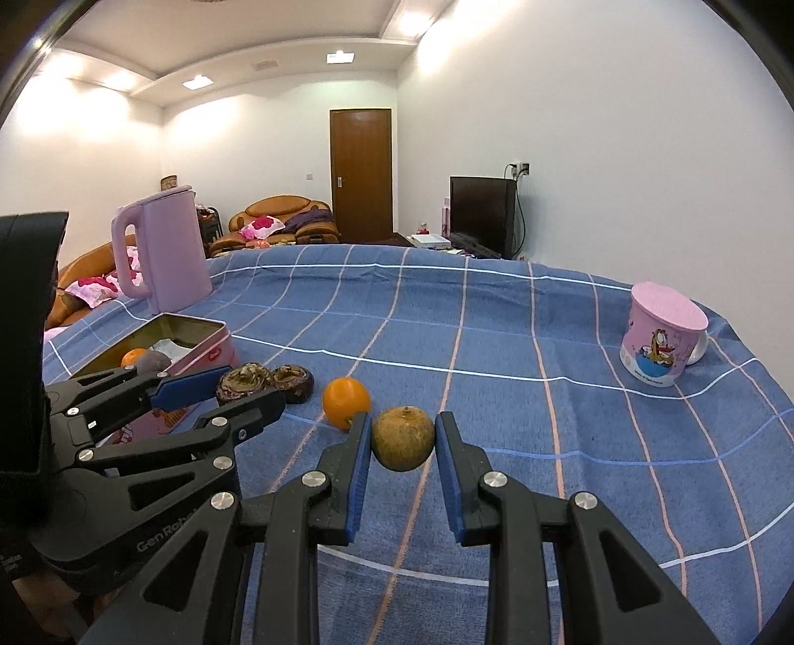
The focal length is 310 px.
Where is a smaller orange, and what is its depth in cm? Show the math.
Pixel: (346, 397)
Edges: (327, 417), (362, 384)
Size in the image = √((362 − 327)² + (417 − 384)²) = 48 px
Actual size ≈ 3.5 cm
Depth = focal length × actual size ÷ size in the image = 310 × 3.5 ÷ 48 = 22.6 cm
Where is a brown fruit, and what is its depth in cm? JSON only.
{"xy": [403, 433], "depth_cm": 10.9}
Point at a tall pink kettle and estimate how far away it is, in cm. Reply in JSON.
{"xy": [174, 269], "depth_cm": 41.0}
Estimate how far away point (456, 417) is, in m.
0.224
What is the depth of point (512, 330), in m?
0.347
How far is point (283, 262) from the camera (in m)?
0.470
